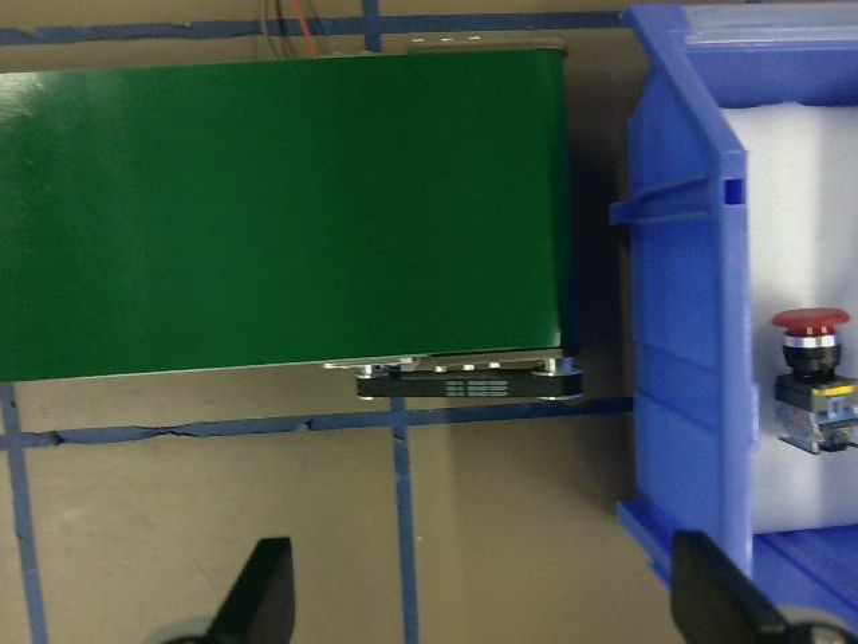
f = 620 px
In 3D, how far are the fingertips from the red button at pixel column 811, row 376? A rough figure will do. 28 centimeters
